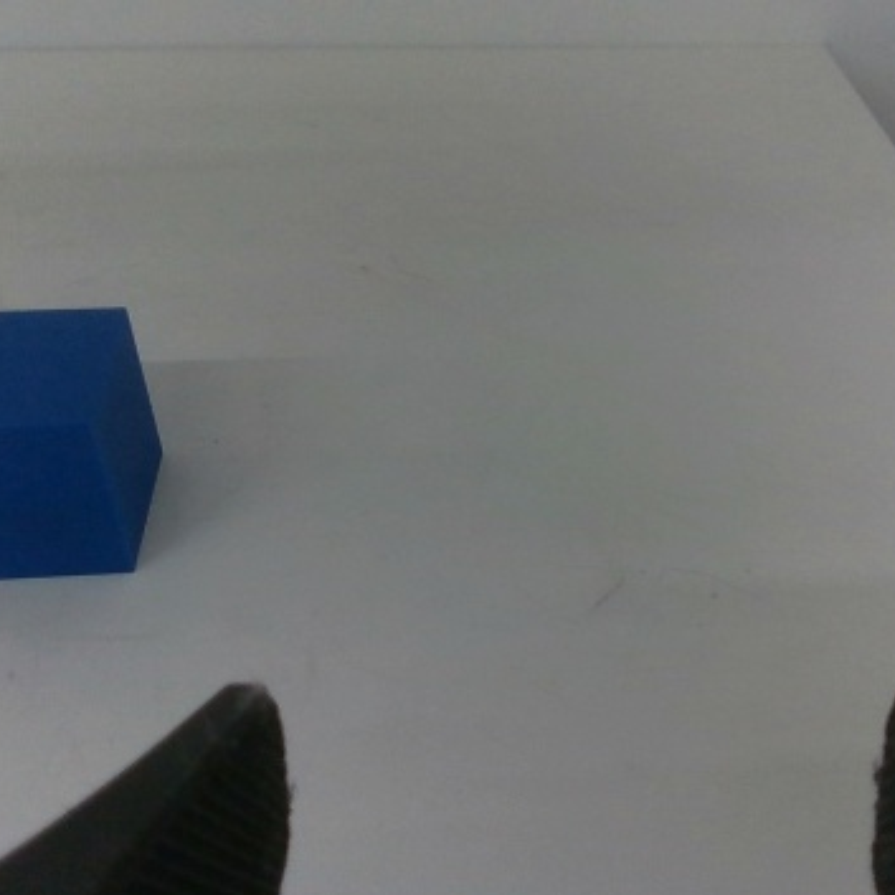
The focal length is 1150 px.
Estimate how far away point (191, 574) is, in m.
0.305
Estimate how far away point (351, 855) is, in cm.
24.3
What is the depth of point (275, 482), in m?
0.334
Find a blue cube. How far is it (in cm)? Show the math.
Location: (19, 444)
Endpoints: (9, 312), (21, 576)
Apparent span = √((21 - 9)² + (576 - 312)²) = 264 px
Real span ≈ 6.9 cm
Depth = focal length × real span / apparent span = 1150 × 6.9 / 264 = 30.1 cm
